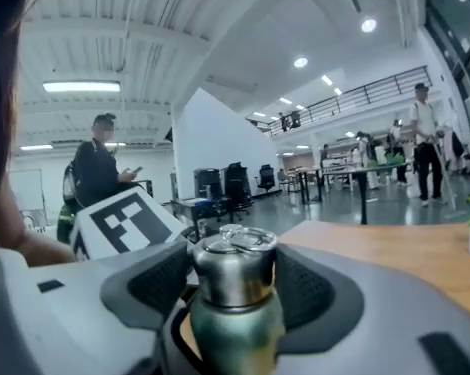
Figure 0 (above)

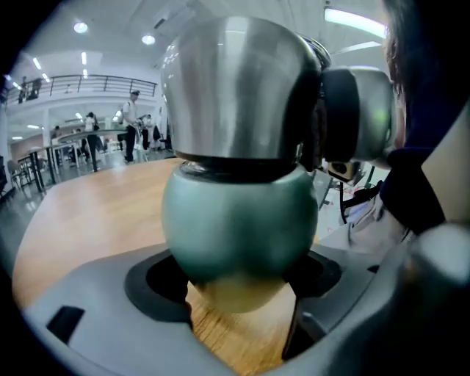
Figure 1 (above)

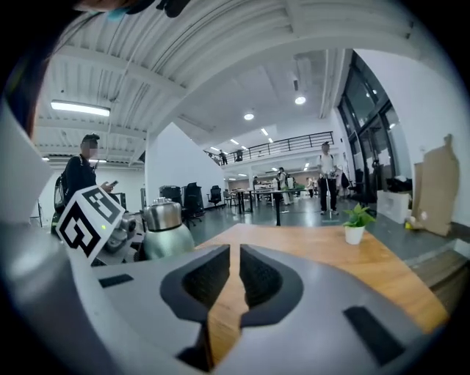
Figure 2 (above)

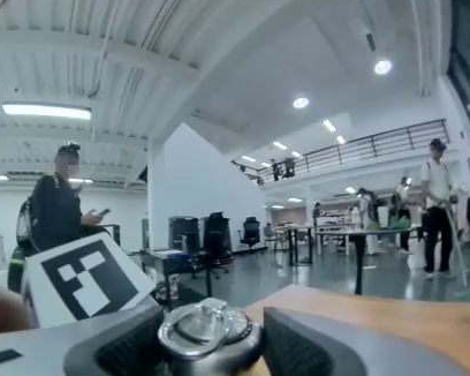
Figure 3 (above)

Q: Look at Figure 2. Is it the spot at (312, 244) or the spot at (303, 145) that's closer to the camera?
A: The spot at (312, 244)
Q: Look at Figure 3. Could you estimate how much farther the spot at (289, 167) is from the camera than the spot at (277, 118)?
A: 1.60 metres
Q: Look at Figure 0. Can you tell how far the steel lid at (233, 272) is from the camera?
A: 0.08 metres
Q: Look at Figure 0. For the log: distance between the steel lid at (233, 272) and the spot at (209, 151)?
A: 3.16 metres
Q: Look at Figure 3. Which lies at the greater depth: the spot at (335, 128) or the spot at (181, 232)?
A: The spot at (335, 128)
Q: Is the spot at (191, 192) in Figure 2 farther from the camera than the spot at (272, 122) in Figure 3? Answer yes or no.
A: No
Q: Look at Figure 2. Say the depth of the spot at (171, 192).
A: 2.46 metres
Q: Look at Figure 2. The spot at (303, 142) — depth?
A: 4.66 metres
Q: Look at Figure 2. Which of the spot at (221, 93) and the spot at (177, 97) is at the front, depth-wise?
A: The spot at (177, 97)
